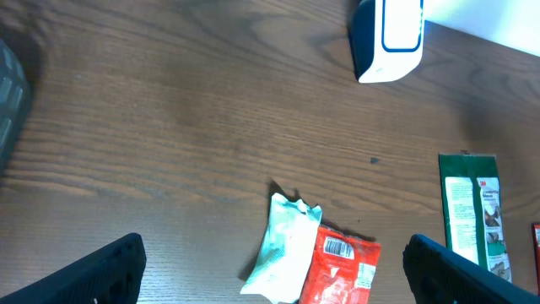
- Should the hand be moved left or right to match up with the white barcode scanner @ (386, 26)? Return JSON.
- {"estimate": "right"}
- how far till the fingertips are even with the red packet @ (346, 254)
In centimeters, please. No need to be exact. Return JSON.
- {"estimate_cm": 20}
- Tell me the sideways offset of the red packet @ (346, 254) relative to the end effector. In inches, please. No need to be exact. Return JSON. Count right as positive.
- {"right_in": 4}
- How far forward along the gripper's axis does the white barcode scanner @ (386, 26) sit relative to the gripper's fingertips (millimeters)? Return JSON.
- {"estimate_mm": 346}
